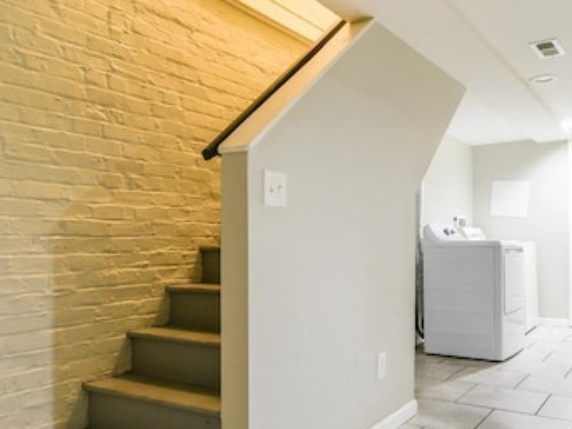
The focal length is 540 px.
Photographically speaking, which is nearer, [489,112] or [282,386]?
[282,386]

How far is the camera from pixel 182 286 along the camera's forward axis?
2745 mm

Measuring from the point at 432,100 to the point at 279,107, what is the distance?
1.41 m

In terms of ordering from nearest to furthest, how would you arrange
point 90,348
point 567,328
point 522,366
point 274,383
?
point 274,383
point 90,348
point 522,366
point 567,328

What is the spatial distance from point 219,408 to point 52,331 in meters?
0.78

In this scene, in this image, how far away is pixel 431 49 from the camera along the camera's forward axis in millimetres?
2880

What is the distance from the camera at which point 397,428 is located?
2870 mm

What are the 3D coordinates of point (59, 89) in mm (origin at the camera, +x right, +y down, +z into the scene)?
(-919, -508, 2312)

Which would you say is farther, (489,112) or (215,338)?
(489,112)

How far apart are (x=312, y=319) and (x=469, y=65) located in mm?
1930

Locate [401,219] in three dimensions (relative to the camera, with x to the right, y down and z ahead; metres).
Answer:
(0.65, 0.03, 2.99)

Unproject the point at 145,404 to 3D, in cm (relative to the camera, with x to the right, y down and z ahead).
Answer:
(-55, 76, 219)

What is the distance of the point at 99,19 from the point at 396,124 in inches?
58.3

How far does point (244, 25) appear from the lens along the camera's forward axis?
3.27 m

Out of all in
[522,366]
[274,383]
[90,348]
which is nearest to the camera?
[274,383]

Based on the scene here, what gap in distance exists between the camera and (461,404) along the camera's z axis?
324cm

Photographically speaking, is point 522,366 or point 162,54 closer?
point 162,54

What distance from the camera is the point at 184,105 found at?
2.89 m

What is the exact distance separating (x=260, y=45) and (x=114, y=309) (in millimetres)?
1831

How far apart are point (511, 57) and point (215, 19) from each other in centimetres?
176

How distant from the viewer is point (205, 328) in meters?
2.63

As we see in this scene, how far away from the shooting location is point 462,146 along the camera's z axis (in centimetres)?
632

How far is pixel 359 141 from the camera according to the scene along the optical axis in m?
2.55
